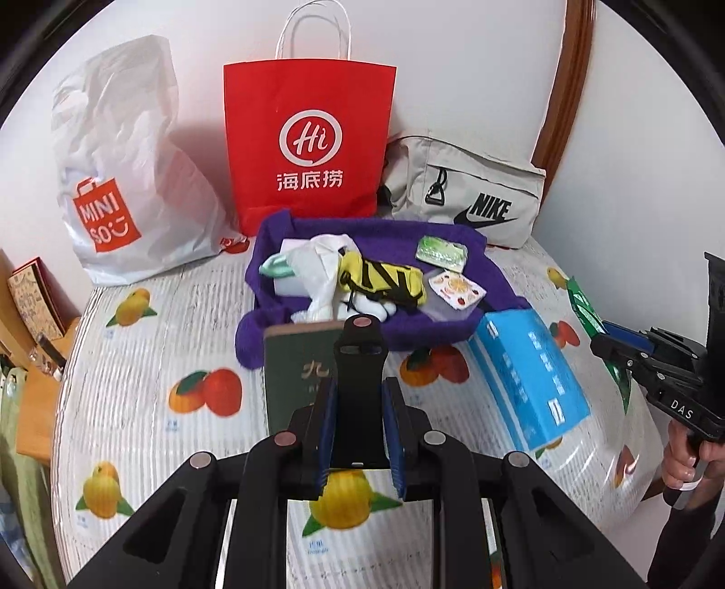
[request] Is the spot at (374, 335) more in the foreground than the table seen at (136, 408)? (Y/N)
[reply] Y.
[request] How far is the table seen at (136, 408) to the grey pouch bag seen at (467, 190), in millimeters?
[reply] Around 547 mm.
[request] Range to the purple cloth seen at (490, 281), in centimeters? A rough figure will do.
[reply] Around 37 cm.
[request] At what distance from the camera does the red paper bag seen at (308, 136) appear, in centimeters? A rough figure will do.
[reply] Around 31 cm.
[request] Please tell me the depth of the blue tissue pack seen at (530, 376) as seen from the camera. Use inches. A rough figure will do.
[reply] Around 9 in.
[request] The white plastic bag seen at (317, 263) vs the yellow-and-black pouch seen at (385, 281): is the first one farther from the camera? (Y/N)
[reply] N.
